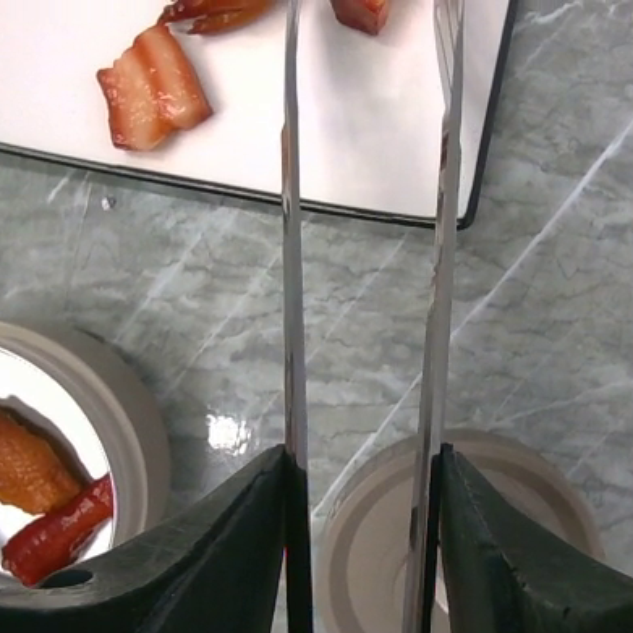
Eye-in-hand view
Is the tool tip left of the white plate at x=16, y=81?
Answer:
no
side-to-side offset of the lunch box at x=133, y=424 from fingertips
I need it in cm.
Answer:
left: 8.2cm
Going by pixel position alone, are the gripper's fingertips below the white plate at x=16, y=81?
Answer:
yes
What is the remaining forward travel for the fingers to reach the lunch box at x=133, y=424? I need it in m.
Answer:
around 0.048m
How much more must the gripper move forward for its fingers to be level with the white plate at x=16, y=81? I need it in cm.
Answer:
around 14.4cm
